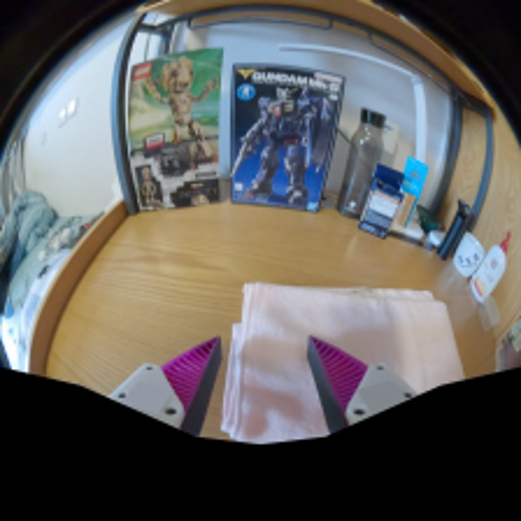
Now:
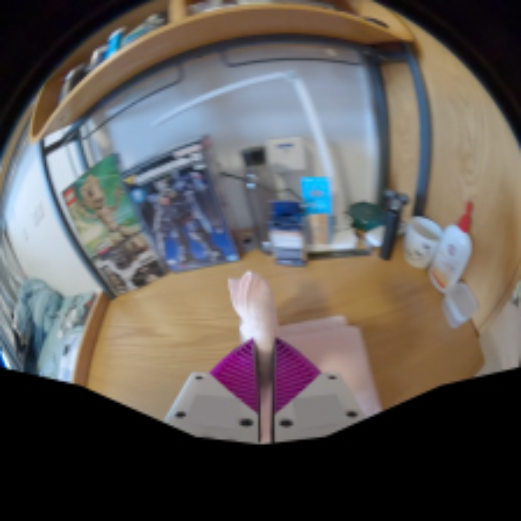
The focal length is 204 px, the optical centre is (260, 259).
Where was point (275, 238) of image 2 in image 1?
[373, 198]
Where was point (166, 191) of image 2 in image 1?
[283, 102]
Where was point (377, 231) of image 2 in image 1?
[438, 233]
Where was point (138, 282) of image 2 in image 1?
[179, 200]
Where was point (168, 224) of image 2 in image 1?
[264, 138]
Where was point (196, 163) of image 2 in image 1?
[332, 93]
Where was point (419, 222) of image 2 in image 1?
[470, 237]
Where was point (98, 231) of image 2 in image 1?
[160, 118]
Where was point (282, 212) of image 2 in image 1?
[383, 178]
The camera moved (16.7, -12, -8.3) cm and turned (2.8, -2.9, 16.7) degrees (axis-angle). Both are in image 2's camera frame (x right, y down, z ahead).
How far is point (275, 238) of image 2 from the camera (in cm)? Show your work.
In image 1: (373, 198)
Lens distortion: too large to triangulate
Depth ≈ 42.3 cm
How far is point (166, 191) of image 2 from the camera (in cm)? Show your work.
In image 1: (283, 102)
Lens distortion: too large to triangulate
Depth ≈ 36.3 cm
